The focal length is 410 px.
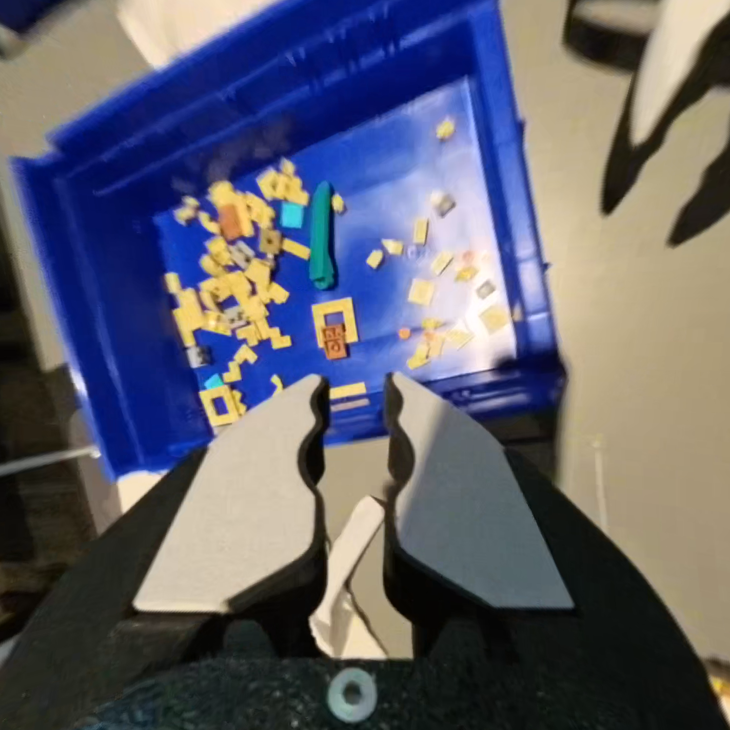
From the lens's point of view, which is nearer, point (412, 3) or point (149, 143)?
point (412, 3)

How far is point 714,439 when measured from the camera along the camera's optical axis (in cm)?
26.0

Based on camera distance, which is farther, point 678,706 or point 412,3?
point 412,3

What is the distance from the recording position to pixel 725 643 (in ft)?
0.87

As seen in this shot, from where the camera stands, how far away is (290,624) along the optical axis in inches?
2.68

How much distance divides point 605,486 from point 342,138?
1.001 ft

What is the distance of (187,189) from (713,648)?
507 mm

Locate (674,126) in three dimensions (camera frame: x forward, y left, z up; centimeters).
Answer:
(26.1, -17.8, 13.4)

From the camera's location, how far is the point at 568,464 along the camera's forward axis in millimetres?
283

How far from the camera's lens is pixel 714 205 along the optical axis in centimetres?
25.6

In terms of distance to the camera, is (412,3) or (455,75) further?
(455,75)

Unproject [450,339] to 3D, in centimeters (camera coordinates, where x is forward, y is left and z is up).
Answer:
(29.8, -6.0, 1.5)

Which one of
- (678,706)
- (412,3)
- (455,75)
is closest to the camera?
(678,706)

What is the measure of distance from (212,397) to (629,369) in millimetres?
314

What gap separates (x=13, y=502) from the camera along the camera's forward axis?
159.3 cm

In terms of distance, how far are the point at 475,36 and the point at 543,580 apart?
0.890ft

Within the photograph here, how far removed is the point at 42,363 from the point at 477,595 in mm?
504

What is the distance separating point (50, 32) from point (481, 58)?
1.248 feet

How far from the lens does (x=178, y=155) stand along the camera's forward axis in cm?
29.9

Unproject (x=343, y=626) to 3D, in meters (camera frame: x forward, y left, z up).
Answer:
(0.332, 0.019, -0.228)

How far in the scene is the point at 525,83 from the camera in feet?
0.93

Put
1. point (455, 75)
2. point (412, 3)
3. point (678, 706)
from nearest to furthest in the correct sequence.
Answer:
1. point (678, 706)
2. point (412, 3)
3. point (455, 75)

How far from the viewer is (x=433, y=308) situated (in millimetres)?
302
